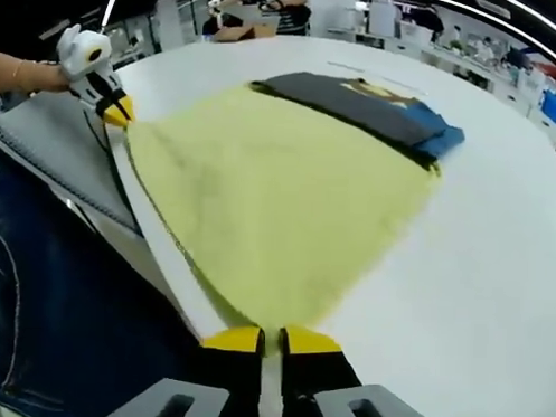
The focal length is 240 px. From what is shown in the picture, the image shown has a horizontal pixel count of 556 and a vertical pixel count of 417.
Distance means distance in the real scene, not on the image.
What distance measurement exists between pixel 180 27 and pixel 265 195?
6108 mm

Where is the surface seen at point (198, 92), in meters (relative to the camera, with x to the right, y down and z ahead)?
(-0.150, -0.226, 0.400)

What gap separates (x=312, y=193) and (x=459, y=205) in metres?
0.13

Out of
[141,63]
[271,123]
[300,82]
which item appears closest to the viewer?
[271,123]

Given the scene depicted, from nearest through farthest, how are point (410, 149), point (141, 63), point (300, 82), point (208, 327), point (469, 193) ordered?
point (208, 327) < point (469, 193) < point (410, 149) < point (300, 82) < point (141, 63)

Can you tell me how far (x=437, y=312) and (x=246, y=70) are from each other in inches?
22.81

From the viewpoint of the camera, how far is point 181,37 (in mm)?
4167

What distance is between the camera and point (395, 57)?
72.6 cm

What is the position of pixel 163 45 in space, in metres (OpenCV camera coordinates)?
(-2.593, -3.845, 4.077)

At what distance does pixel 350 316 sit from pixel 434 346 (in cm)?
5.7

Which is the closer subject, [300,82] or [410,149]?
[410,149]

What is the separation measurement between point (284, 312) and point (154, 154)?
0.726ft

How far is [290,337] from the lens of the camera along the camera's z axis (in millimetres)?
93

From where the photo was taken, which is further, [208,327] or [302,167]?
[302,167]

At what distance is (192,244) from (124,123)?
0.26 m

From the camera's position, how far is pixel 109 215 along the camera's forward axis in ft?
0.58

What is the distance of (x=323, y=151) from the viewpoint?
222 millimetres

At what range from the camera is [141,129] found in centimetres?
29.0

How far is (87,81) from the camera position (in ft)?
0.78

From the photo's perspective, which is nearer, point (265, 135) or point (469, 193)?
point (469, 193)

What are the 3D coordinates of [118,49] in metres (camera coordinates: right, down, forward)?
(-3.536, -3.645, 3.517)

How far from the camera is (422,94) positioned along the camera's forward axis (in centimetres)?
40.1

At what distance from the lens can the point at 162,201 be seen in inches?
7.37
